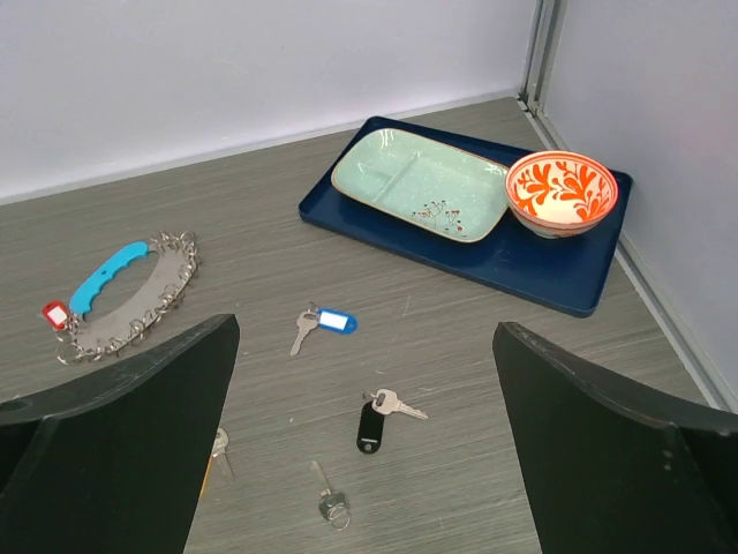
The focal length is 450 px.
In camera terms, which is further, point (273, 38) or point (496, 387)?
point (273, 38)

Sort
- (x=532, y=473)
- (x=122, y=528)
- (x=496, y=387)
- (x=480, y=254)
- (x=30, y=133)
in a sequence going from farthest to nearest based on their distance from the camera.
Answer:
(x=30, y=133) > (x=480, y=254) > (x=496, y=387) > (x=532, y=473) > (x=122, y=528)

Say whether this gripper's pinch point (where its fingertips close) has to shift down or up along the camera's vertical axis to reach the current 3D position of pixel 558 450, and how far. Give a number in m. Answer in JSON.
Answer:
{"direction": "down", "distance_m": 0.021}

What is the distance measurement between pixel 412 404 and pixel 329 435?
0.269 feet

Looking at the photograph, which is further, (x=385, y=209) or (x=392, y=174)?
(x=392, y=174)

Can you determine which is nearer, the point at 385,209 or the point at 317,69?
the point at 385,209

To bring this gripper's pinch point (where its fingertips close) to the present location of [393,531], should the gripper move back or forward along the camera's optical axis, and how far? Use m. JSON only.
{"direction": "forward", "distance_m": 0.217}

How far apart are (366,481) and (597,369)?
1.098 feet

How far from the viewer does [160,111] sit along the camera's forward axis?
0.624 metres

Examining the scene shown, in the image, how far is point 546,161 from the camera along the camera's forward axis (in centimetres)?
51.5

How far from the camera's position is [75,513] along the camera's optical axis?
0.234ft

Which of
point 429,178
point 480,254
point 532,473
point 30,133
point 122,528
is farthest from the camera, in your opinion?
point 30,133

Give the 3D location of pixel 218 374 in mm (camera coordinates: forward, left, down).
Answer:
(135, 46, 29)

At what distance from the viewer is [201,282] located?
53.3cm

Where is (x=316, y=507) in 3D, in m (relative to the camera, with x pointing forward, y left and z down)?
(0.382, 0.046, 0.196)

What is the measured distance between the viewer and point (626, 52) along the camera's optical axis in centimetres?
47.1

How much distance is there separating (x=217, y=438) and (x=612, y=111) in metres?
0.553

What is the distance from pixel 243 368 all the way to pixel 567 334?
329 mm

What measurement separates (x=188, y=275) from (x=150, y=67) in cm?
27.9

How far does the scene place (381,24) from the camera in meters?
0.588

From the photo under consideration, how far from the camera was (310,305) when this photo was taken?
1.626 ft

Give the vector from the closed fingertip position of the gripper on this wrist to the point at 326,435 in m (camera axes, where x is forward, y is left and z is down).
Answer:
(0.266, 0.038, 0.129)

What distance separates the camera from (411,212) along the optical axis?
1.774 feet

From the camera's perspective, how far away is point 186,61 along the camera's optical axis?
578mm

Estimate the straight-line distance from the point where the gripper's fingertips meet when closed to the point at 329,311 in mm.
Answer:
342

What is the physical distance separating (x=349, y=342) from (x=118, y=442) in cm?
38.9

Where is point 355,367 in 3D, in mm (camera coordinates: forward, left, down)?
(451, 15, 91)
